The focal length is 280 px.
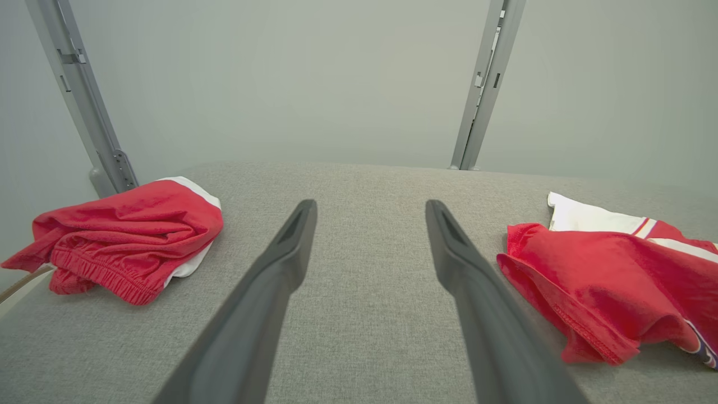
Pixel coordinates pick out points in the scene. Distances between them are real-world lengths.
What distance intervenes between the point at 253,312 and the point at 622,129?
1024mm

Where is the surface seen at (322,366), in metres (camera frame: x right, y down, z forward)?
(-0.028, 0.127, 0.199)

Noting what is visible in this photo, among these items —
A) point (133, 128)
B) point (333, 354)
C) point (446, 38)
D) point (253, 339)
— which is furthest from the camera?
point (133, 128)

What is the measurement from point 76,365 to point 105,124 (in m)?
0.809

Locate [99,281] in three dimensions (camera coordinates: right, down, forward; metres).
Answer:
(-0.212, 0.072, 0.213)

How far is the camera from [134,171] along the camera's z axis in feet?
2.681

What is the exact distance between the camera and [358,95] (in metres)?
0.697

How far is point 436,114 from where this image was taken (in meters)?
0.723

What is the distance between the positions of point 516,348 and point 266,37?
74.2cm

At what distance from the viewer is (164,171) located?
0.815 meters

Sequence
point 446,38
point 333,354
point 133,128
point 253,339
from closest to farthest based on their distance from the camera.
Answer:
point 253,339 → point 333,354 → point 446,38 → point 133,128

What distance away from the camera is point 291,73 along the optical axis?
67.2 cm

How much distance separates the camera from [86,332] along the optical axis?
20.7 cm

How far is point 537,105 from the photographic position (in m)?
0.704

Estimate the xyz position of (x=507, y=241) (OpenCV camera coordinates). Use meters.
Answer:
(0.163, 0.053, 0.297)

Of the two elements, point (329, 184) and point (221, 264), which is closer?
point (221, 264)

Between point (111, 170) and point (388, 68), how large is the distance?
84.4 cm

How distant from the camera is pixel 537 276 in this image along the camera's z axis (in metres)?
0.232

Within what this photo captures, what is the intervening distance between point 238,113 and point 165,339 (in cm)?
63.7

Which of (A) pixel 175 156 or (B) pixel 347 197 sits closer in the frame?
(B) pixel 347 197

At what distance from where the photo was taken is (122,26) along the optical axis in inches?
24.08

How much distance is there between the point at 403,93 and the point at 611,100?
1.793 feet

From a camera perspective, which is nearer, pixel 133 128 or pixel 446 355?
pixel 446 355
